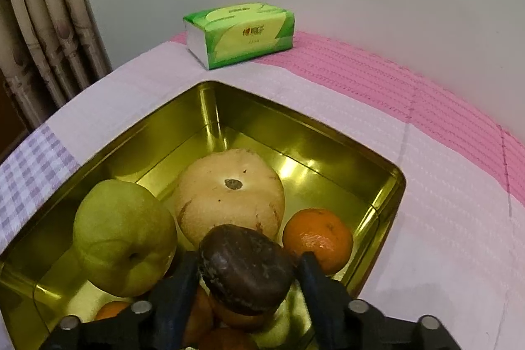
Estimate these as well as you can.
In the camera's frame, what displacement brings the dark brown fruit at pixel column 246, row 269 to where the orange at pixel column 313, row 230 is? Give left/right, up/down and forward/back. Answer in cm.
right 4 centimeters / up 1 centimeter / forward 4 centimeters
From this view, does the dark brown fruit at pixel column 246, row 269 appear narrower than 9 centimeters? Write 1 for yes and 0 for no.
1
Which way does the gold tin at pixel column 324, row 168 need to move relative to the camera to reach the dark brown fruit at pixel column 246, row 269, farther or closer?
closer
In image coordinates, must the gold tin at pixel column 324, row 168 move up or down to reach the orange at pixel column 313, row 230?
down
